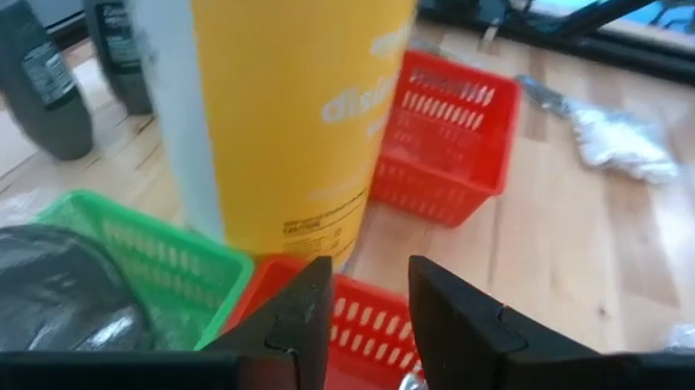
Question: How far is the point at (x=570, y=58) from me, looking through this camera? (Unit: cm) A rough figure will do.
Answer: 53 centimetres.

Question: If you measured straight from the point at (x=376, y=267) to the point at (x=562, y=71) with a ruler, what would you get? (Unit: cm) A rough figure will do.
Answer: Roughly 40 centimetres in a straight line.

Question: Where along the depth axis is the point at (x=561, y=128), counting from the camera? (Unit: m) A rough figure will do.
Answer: I'd say 0.41 metres.

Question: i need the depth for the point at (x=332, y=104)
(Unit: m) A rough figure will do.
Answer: The depth is 0.14 metres.

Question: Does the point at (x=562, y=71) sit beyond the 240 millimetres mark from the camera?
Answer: yes

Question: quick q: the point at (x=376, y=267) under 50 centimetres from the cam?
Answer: yes

